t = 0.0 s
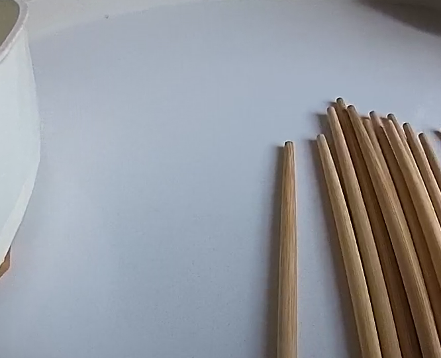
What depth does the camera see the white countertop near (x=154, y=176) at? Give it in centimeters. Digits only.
19.3
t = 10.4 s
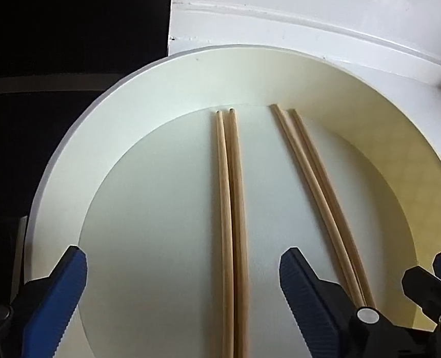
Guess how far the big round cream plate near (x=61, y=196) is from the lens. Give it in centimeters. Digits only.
15.2
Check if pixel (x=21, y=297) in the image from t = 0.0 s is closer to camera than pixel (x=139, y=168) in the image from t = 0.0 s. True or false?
true
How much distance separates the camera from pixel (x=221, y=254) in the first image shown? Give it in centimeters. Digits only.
15.7
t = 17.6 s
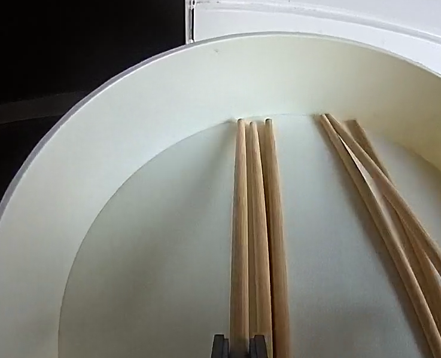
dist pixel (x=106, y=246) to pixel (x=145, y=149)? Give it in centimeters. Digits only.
5.6
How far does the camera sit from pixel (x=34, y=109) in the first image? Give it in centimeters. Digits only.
18.8
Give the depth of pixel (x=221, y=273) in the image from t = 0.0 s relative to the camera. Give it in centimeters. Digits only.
15.1
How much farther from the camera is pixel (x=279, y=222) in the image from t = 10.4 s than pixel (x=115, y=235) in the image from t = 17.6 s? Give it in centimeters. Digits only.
4.1
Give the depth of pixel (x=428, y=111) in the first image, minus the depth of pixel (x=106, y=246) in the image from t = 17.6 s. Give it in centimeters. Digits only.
5.0
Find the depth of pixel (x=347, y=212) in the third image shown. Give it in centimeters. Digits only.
18.8
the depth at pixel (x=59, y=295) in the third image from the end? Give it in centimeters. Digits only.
15.1
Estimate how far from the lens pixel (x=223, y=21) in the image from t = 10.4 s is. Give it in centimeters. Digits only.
30.8
